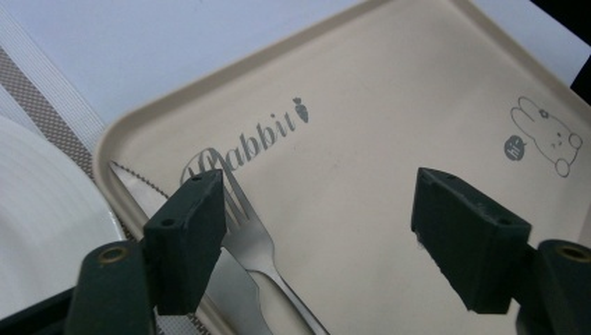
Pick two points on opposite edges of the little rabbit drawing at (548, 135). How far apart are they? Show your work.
Real size: about 6.9 cm
Edges: (518, 104), (573, 160)
Apparent size = sqrt((573 - 518)^2 + (160 - 104)^2) = 78 px
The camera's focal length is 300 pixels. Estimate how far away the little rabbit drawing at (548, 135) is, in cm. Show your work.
Depth = focal length * real size / apparent size = 300 * 6.9 / 78 = 26.5 cm
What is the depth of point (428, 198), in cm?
9.5
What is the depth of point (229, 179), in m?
0.173
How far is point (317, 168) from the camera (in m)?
0.193
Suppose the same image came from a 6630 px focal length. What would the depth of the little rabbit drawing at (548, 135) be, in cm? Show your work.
Depth = focal length * real size / apparent size = 6630 * 6.9 / 78 = 586.5 cm
